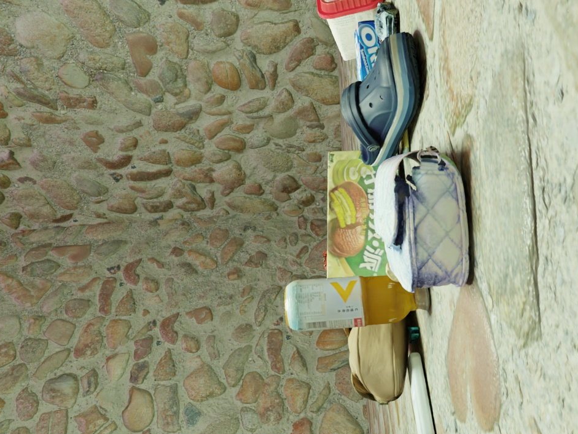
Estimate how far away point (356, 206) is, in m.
0.86
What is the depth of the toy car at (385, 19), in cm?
86.0
